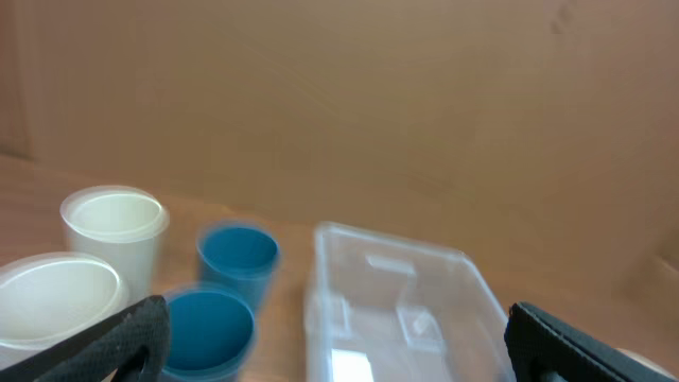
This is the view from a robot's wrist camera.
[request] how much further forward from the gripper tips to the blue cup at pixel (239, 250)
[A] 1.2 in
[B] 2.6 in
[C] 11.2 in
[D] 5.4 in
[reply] [C] 11.2 in
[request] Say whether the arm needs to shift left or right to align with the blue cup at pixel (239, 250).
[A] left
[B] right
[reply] [A] left
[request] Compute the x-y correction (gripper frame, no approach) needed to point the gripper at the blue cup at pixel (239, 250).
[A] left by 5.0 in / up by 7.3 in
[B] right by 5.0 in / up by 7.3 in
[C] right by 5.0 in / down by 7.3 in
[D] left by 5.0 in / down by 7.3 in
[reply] [D] left by 5.0 in / down by 7.3 in
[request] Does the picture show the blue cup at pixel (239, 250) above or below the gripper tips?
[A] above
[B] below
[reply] [A] above
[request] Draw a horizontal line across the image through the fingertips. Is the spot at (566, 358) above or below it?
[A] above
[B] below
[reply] [B] below
